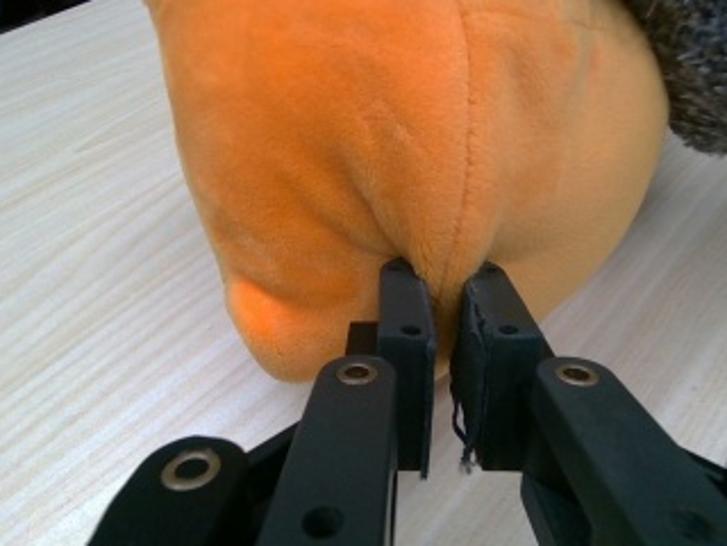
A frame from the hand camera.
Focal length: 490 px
### Need depth of the orange plush at 403,126 from the camera. [mm] Number only.
94

### Estimate, in the real 3D scene, the distance from the spot at pixel 544,412 to the orange plush at 403,126. [mm] Number only.
57

### Hey, which is nearer the camera, the spot at pixel 544,412 or the spot at pixel 553,230?
spot at pixel 544,412

### Straight-line distance, the spot at pixel 126,344 to the spot at pixel 580,60 in mm? Number only.
163

### Which is further off, the spot at pixel 480,481 or the spot at pixel 126,344?
spot at pixel 126,344

### How much extra distance from the camera does the spot at pixel 69,110 have compared with the spot at pixel 580,60 in mm? Number only.
170

